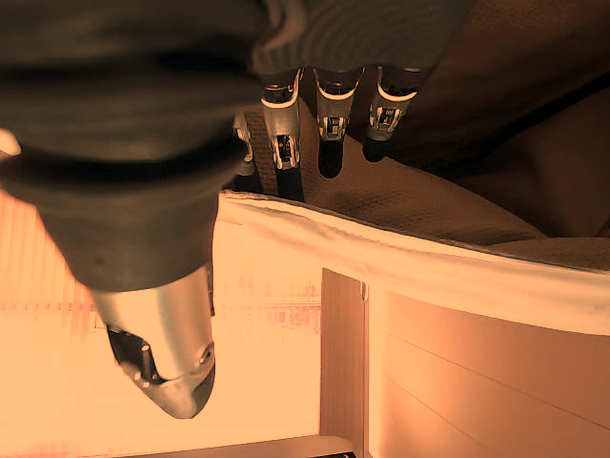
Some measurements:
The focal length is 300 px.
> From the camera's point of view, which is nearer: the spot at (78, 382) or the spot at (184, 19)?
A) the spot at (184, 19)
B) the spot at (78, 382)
A)
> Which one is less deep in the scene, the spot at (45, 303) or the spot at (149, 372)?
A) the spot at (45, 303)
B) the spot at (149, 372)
B)
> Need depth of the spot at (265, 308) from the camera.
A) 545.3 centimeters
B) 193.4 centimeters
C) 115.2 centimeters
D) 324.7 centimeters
B)
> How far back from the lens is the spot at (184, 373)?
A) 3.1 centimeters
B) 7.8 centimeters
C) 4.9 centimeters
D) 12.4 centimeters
D)
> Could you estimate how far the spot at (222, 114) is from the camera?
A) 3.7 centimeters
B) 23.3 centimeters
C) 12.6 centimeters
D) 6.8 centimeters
D)
